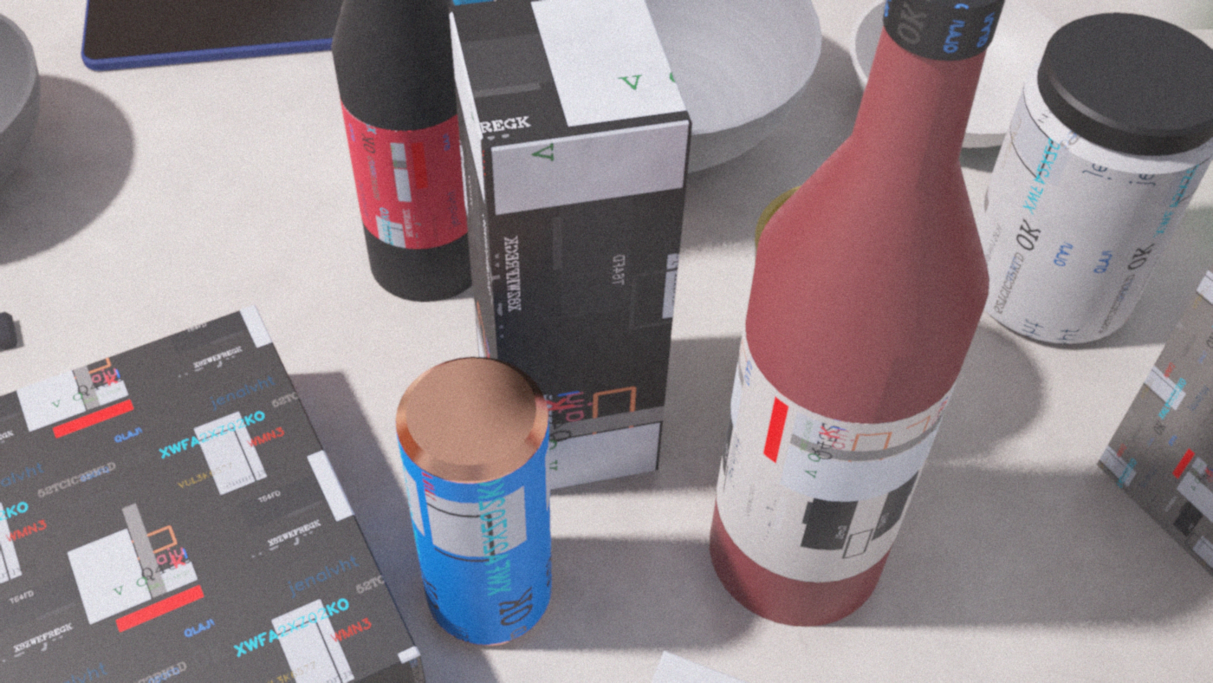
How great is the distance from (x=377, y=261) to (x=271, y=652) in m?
0.224

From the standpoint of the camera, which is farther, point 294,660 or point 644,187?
point 294,660

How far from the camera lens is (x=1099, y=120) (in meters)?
0.548

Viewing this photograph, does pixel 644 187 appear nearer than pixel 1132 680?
Yes

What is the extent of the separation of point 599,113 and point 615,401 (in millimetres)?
153

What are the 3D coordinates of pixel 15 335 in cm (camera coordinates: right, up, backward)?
(-28.4, 0.3, -63.6)

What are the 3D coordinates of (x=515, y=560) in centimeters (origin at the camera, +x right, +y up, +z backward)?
(-3.4, -8.2, -49.5)

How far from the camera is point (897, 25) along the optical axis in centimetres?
34.8

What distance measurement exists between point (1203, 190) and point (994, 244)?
0.560ft

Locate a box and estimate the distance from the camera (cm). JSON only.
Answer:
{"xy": [574, 215], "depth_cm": 45.8}

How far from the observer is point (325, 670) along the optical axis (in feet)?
1.585

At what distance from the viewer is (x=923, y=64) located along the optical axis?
1.150 ft

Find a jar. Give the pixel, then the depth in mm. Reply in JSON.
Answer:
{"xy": [1095, 174], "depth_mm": 562}

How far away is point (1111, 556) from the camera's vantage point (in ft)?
1.905

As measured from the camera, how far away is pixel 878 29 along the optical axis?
767 millimetres

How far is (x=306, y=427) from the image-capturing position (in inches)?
21.60

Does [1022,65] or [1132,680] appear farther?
[1022,65]

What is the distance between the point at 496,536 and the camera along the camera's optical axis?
1.562ft

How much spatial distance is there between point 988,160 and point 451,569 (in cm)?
40.3
